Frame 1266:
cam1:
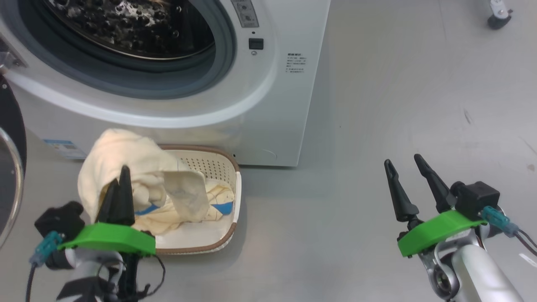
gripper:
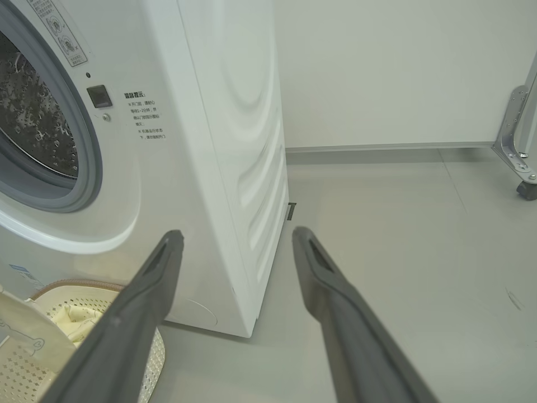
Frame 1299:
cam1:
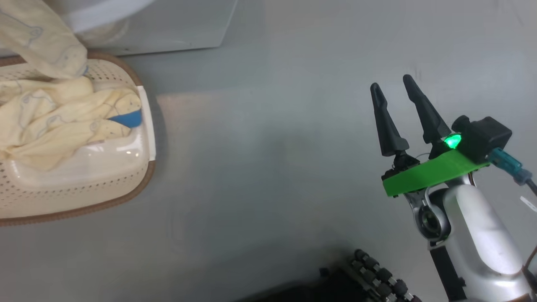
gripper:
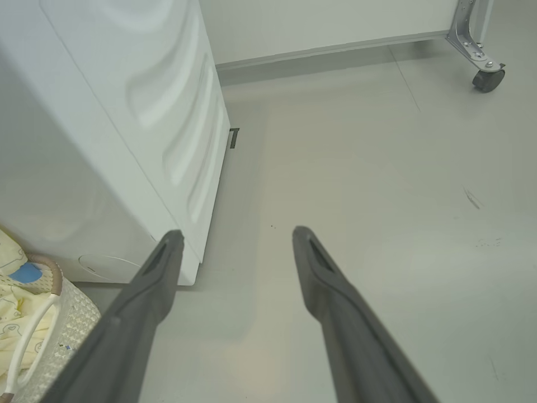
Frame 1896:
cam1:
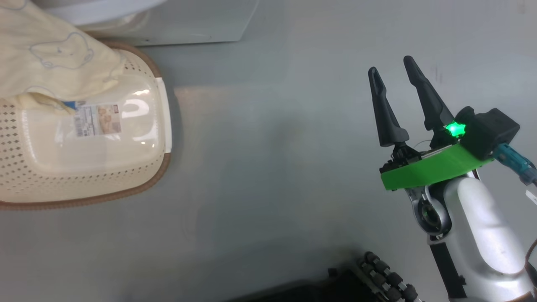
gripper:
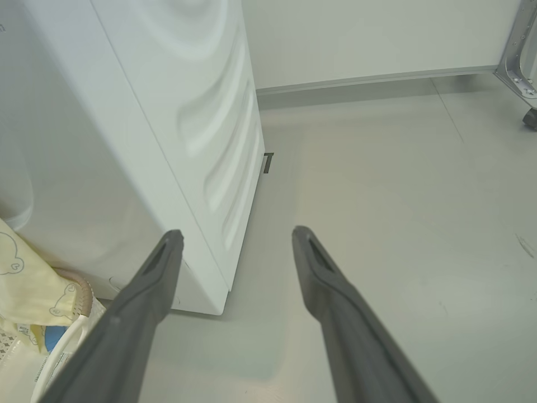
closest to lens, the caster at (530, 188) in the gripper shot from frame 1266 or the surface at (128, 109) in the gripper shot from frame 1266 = surface at (128, 109) in the gripper shot from frame 1266
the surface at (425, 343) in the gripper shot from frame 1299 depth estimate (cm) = 38.2
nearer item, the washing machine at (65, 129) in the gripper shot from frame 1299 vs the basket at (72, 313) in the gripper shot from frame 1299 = washing machine
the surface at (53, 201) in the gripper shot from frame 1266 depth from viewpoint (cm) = 40.5
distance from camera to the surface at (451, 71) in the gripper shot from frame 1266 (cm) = 70.9
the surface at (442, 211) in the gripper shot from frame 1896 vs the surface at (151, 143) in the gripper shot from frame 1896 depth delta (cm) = 30.2
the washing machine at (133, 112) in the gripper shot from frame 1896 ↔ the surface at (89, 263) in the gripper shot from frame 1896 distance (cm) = 24.9
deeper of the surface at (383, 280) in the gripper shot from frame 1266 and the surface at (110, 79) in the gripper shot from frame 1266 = surface at (383, 280) in the gripper shot from frame 1266
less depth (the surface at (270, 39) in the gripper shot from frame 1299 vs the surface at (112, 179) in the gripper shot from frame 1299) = surface at (112, 179) in the gripper shot from frame 1299
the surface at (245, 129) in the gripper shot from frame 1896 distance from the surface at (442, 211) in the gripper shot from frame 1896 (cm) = 39.7
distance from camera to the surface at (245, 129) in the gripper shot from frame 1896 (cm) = 51.6
